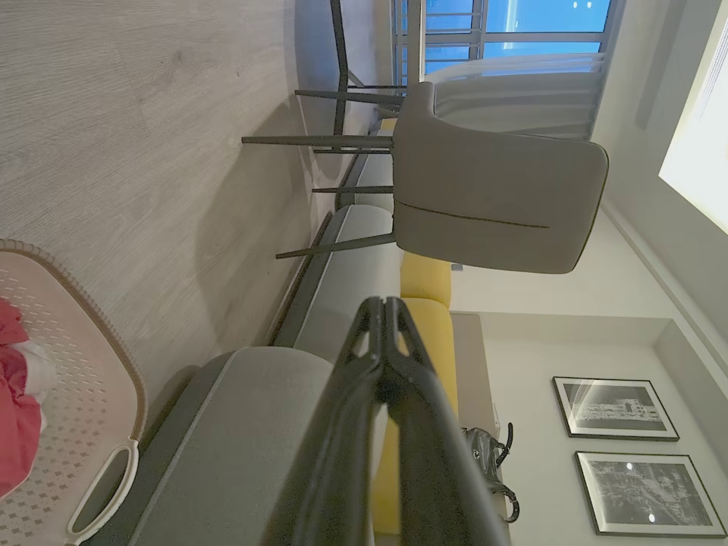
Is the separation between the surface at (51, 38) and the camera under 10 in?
no

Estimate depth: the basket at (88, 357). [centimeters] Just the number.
45.7

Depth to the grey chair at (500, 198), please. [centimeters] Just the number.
93.3

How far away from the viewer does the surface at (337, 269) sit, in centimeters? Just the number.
141.1

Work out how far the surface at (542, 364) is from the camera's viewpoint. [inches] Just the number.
97.3

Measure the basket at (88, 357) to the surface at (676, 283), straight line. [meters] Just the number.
3.411

